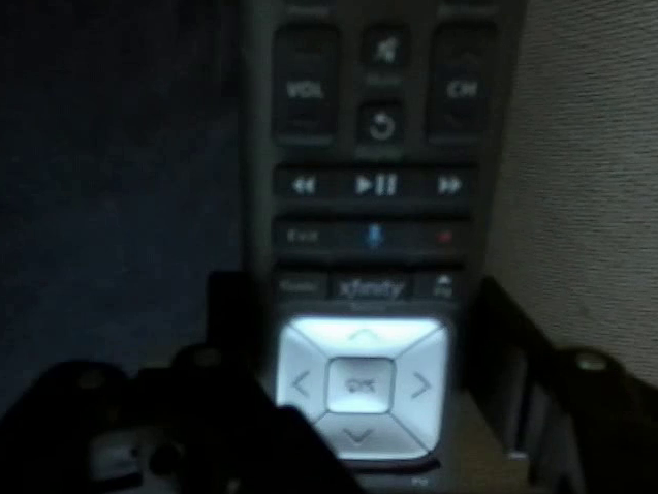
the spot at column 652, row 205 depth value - 16 in.
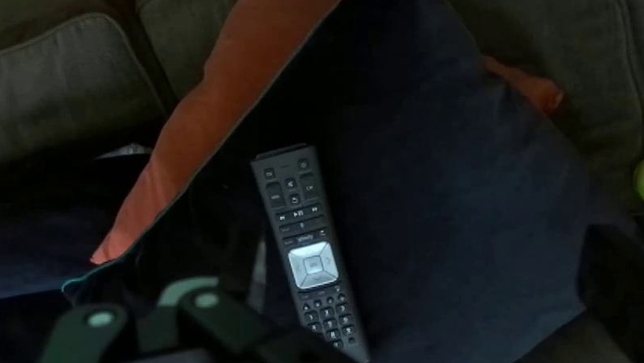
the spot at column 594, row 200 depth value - 22 in.
